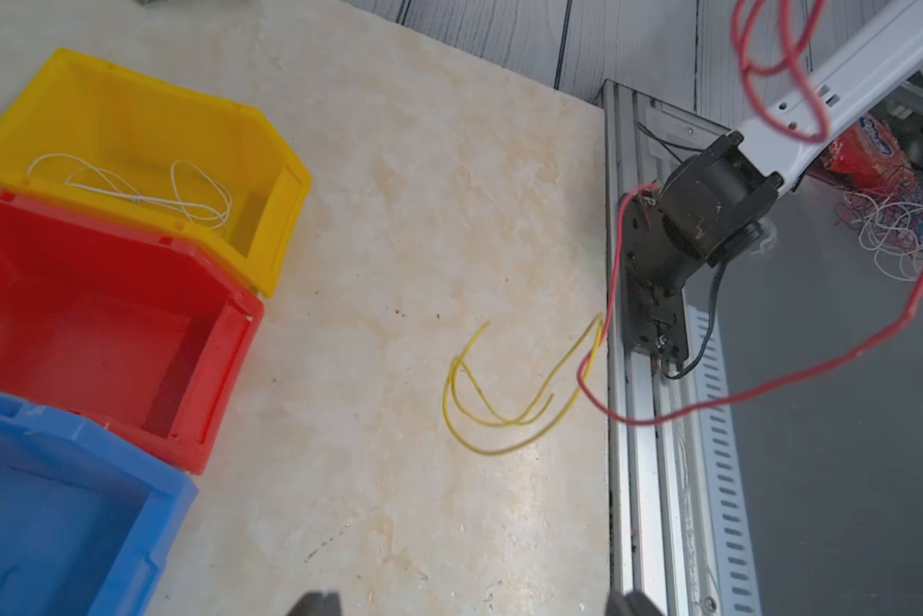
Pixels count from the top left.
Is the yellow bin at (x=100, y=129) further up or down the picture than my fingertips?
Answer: up
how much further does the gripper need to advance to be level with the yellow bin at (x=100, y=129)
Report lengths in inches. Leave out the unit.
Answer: 13.3
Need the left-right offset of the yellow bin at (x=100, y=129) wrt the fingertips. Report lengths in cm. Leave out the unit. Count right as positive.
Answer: -28.0
